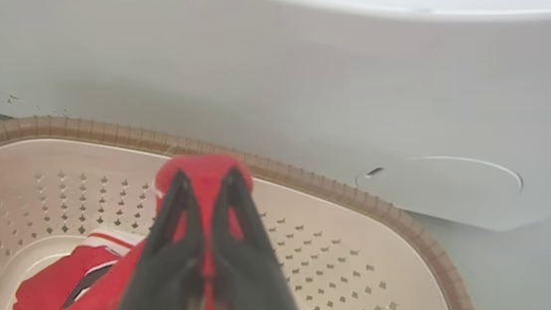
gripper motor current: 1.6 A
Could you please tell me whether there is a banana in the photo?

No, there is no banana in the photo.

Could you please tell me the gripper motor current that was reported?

The reported gripper motor current is 1.6 A.

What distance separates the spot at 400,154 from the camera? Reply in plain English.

That's 34.4 cm.

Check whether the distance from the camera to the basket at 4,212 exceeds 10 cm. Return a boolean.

true

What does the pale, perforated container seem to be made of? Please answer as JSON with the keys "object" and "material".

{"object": "perforated container", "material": "plastic"}

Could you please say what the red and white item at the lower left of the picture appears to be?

It appears to be a piece of red and white fabric, perhaps a garment.

